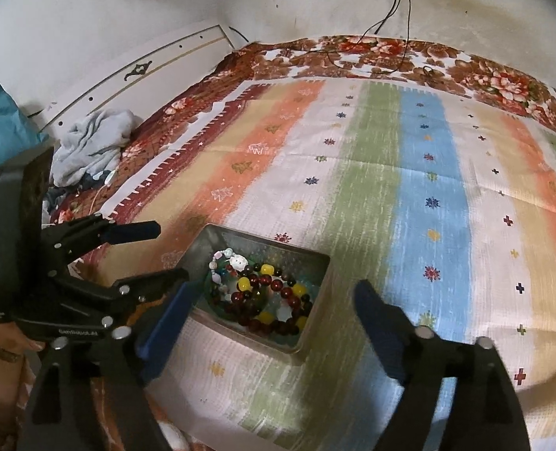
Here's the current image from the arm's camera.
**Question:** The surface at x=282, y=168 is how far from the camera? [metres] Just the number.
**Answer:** 0.40

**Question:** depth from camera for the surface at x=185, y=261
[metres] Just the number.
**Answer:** 0.24

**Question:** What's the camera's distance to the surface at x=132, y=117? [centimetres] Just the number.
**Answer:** 63

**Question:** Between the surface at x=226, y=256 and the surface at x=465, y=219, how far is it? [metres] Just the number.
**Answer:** 0.33

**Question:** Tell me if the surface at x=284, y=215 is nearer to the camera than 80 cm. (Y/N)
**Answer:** Y

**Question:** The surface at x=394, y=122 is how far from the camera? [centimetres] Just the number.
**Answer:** 44

